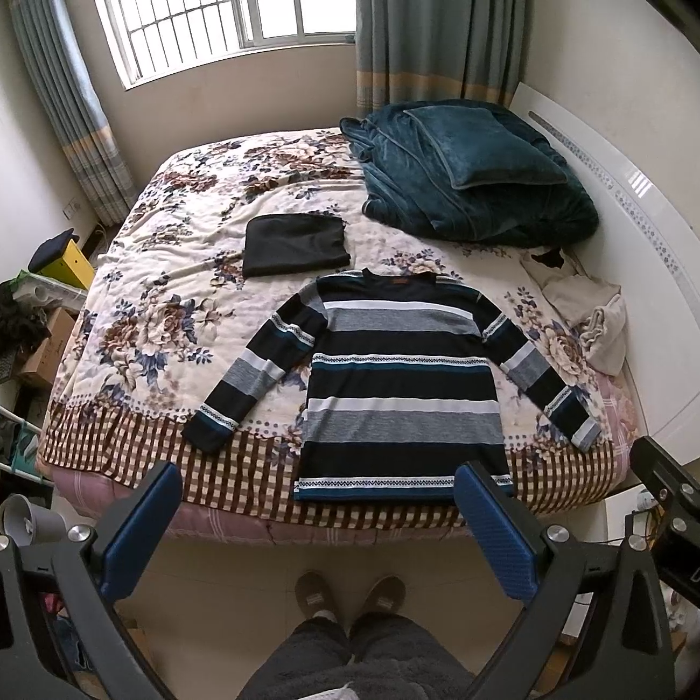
1. From the teal pillow @ 476,152, in which camera directions and by how much does the black garment @ 282,244 lie? Left/right, up/down, forward/back please.
1: right by 649mm, up by 320mm, forward by 182mm
2: left by 649mm, down by 320mm, forward by 182mm
3: right by 649mm, down by 320mm, forward by 182mm
4: left by 649mm, up by 320mm, forward by 182mm
2
2. Check this for me: is the black garment @ 282,244 wider than 100mm?
1: No
2: Yes
2
3. Horizontal direction for moving the striped sweater @ 401,404 to the black garment @ 282,244? (left/right)
1: left
2: right
1
4. If the teal pillow @ 476,152 were slid to the striped sweater @ 401,404, which way would it move in the image, down or up?
1: down
2: up
1
